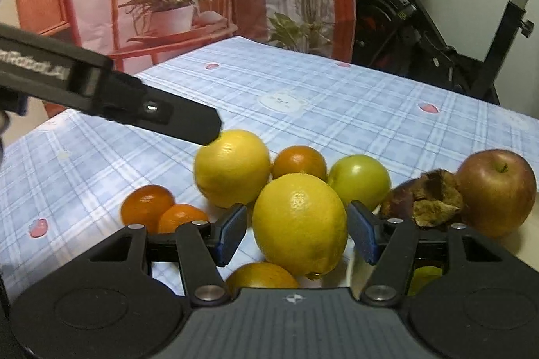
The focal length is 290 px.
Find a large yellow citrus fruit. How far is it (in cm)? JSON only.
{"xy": [232, 167], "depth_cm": 18.6}
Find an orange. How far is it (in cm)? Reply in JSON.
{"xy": [297, 158], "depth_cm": 20.3}
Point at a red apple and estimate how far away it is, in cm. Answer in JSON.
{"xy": [497, 188], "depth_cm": 14.3}
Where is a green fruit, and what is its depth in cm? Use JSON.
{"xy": [358, 178], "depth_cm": 18.2}
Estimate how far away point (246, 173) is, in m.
0.19
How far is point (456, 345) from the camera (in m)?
0.04
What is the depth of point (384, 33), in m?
1.09
